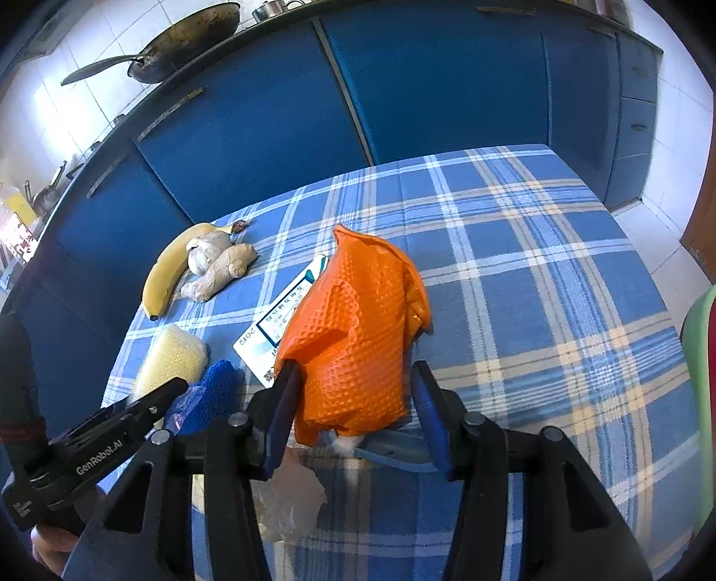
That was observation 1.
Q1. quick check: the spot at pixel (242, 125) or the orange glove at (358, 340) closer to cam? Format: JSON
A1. {"estimate": "orange glove at (358, 340)"}

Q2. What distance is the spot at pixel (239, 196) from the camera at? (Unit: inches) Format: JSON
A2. {"estimate_in": 18.5}

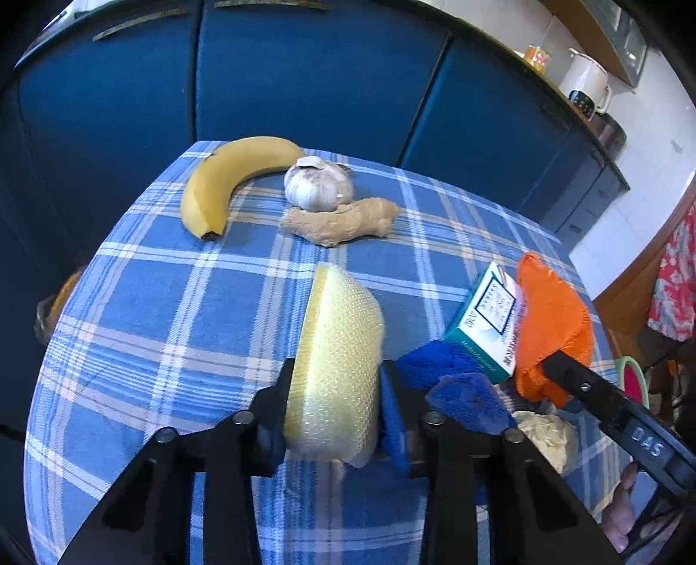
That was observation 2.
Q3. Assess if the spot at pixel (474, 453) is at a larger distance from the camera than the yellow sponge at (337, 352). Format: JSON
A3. {"estimate": false}

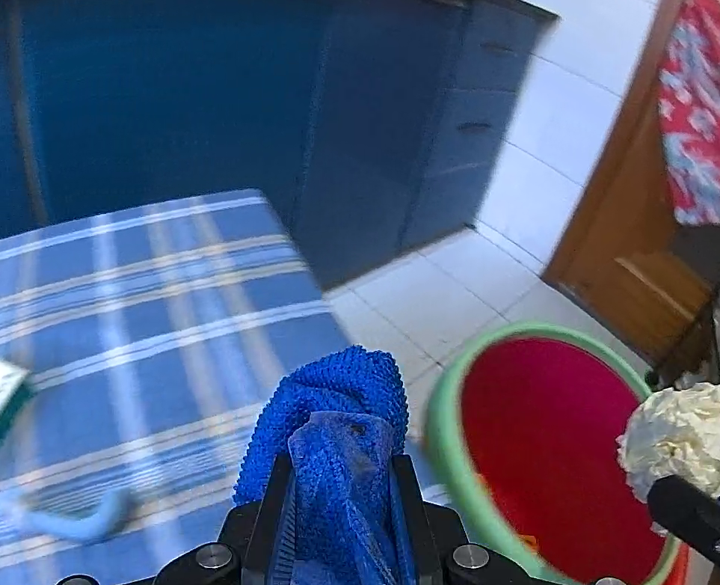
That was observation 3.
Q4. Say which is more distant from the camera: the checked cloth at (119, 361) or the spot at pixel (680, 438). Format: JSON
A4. {"estimate": "checked cloth at (119, 361)"}

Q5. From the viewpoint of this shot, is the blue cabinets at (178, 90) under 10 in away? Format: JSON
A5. {"estimate": false}

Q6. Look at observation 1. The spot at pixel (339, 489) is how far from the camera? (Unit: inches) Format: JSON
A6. {"estimate_in": 4.4}

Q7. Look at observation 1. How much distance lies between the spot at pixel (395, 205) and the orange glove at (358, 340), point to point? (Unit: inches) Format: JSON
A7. {"estimate_in": 6.4}

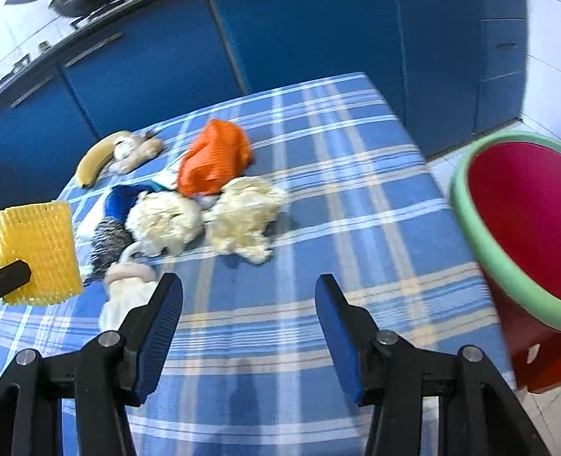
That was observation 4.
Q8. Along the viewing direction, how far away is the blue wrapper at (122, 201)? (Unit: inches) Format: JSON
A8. {"estimate_in": 10.3}

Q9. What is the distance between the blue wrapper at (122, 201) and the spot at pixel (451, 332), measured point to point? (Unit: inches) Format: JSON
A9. {"estimate_in": 11.6}

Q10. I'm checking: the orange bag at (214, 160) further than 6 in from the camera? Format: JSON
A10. {"estimate": true}

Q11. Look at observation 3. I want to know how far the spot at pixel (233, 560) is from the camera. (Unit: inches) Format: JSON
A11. {"estimate_in": 2.8}

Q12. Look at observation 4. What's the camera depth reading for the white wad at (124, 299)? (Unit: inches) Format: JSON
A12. {"estimate_in": 7.9}

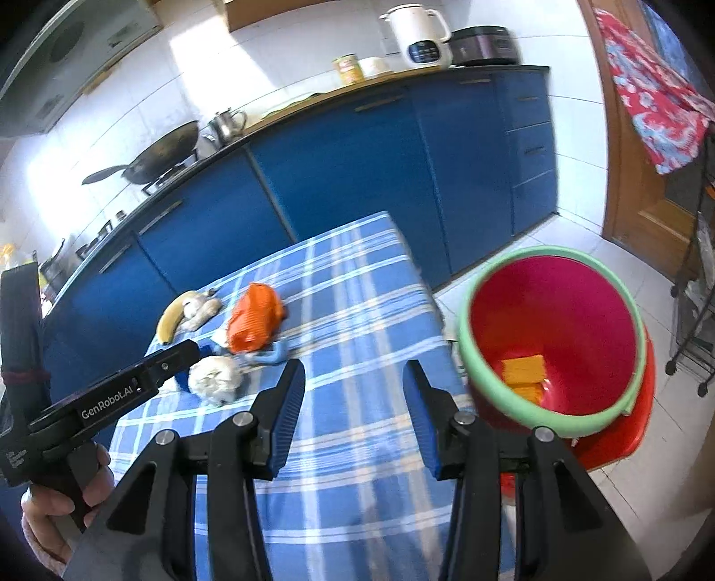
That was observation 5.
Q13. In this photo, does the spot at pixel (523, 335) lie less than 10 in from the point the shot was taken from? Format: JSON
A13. {"estimate": false}

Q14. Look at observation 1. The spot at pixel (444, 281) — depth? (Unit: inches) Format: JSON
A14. {"estimate_in": 6.5}

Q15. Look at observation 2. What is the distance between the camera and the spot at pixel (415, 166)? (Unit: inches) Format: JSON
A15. {"estimate_in": 19.2}

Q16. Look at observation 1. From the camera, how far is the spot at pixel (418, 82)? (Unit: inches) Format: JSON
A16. {"estimate_in": 14.5}

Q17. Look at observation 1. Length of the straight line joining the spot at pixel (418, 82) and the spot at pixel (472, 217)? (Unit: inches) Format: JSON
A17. {"estimate_in": 14.3}

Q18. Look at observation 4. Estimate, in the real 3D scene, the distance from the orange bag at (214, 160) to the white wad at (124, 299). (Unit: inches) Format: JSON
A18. {"estimate_in": 5.8}

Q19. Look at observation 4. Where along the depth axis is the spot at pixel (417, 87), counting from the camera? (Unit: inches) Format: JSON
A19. {"estimate_in": 31.1}

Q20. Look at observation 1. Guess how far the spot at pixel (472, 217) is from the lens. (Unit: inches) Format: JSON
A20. {"estimate_in": 7.5}

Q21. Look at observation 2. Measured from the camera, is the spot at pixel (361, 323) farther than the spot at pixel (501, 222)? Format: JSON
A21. {"estimate": false}

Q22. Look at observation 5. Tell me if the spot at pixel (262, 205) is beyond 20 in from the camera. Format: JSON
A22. {"estimate": true}

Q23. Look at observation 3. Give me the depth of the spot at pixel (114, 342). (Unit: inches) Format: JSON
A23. {"estimate_in": 10.4}

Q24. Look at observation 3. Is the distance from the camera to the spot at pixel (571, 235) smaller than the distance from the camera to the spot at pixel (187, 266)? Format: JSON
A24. {"estimate": false}

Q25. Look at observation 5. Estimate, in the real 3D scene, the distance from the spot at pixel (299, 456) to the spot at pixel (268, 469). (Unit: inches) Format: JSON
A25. {"estimate_in": 6.9}

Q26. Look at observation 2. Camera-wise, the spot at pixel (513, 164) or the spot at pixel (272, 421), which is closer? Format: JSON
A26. {"estimate": "spot at pixel (272, 421)"}

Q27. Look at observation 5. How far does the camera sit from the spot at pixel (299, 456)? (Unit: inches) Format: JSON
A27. {"estimate_in": 8.3}

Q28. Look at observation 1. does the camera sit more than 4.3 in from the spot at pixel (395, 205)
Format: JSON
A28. {"estimate": true}

